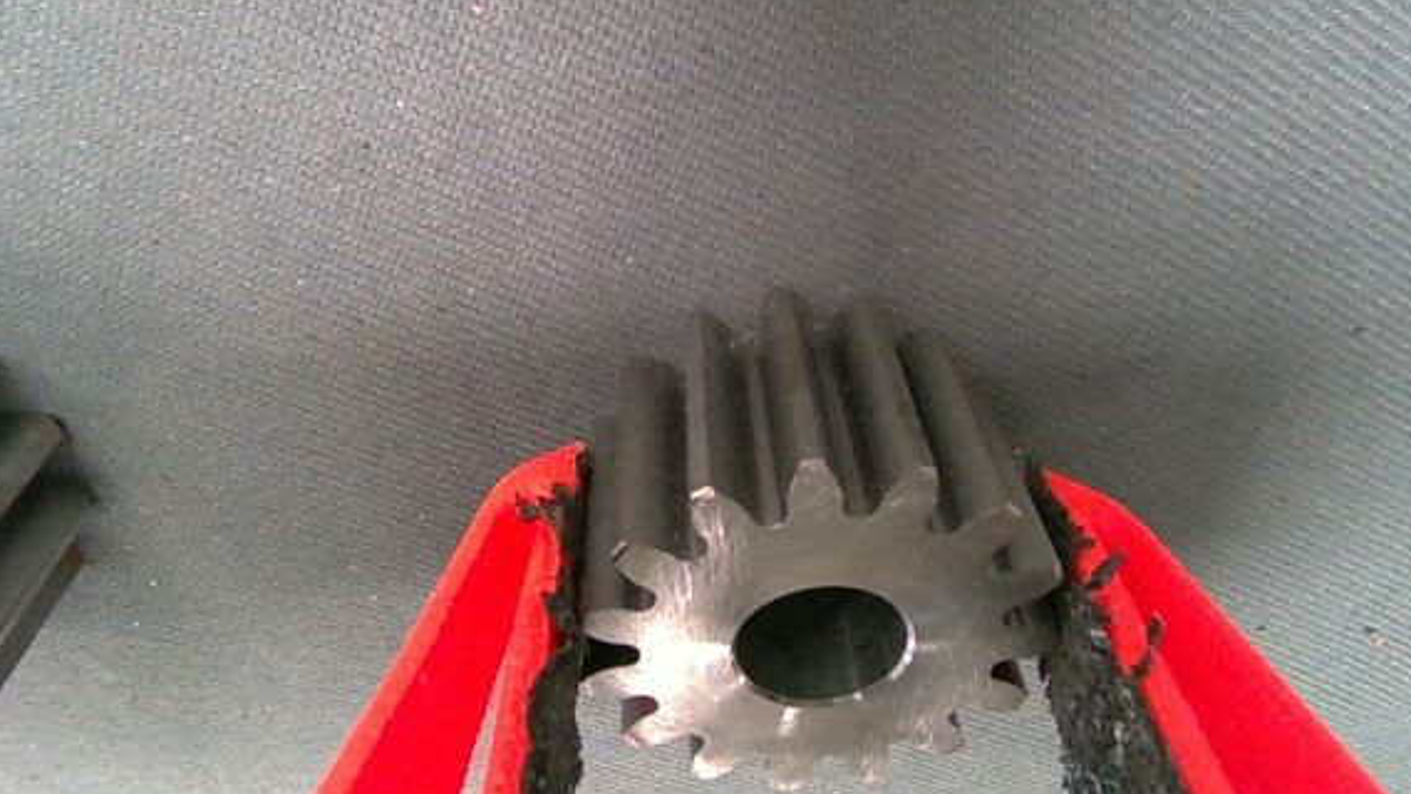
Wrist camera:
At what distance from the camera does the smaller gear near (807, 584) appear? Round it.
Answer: 8 centimetres, roughly.
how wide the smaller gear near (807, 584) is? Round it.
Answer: About 4 centimetres, judging by the image.
